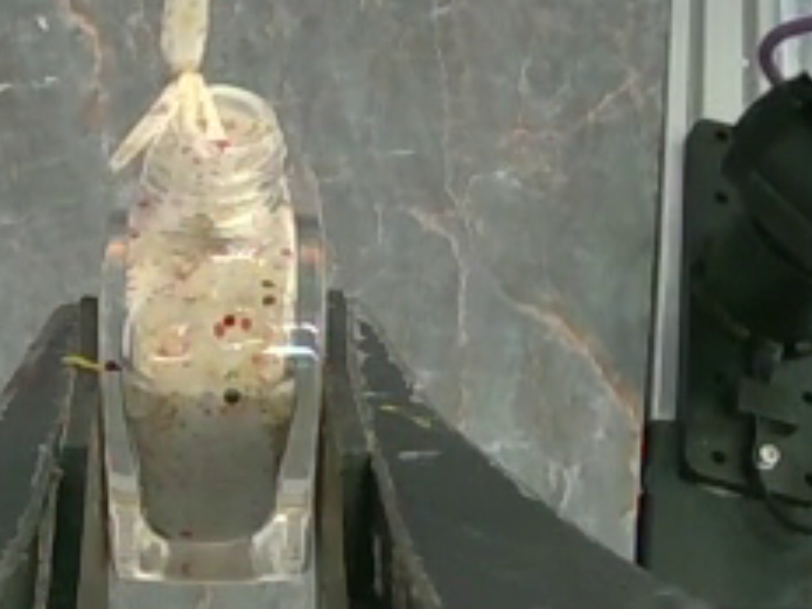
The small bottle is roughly 1.9 centimeters across.
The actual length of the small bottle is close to 4.7 centimeters.
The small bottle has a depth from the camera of 12.2 centimeters.
